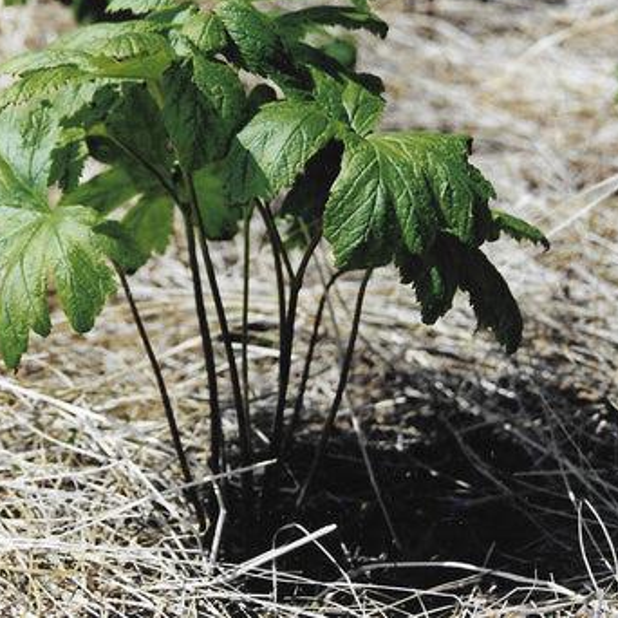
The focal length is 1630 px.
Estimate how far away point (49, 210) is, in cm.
102.0
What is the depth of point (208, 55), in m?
0.960
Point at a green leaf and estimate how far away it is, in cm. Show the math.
Position in the image: (26, 235)
Edges: (8, 111), (42, 335)
Apparent size = sqrt((42 - 8)^2 + (335 - 111)^2) = 227 px
Real size: about 13.8 cm
Depth = focal length * real size / apparent size = 1630 * 13.8 / 227 = 99.1 cm
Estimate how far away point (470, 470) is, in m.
1.215
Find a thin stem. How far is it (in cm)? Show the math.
Position in the image: (223, 335)
Edges: (187, 176), (252, 490)
Apparent size = sqrt((252 - 187)^2 + (490 - 176)^2) = 321 px
Real size: about 21.4 cm
Depth = focal length * real size / apparent size = 1630 * 21.4 / 321 = 108.7 cm
